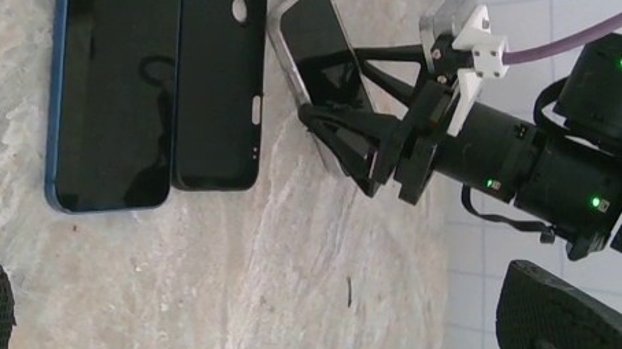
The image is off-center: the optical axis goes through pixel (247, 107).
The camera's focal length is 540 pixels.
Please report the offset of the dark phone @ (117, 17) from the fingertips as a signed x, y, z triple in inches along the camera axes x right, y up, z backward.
(-2.6, 3.1, -6.7)
